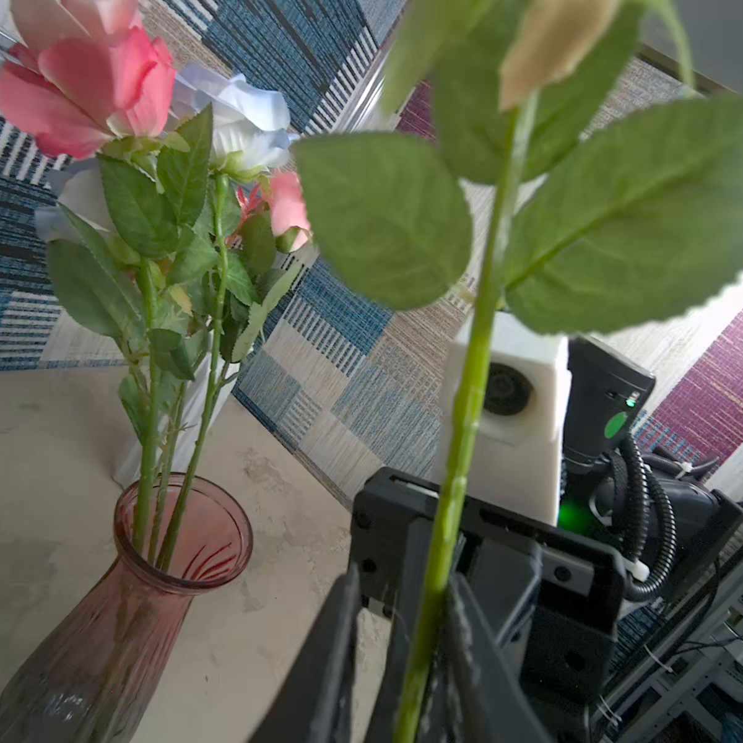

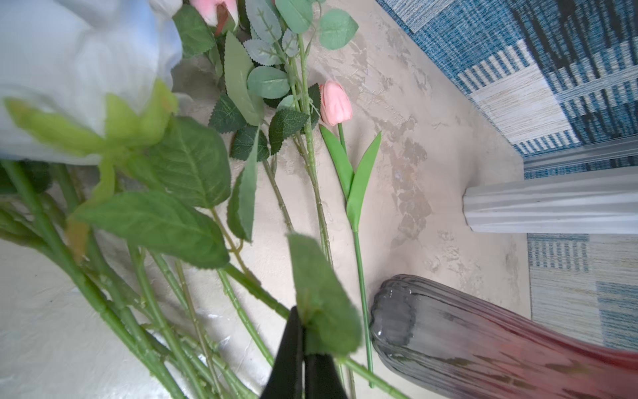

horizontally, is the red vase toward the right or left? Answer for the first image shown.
left
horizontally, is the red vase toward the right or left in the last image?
right
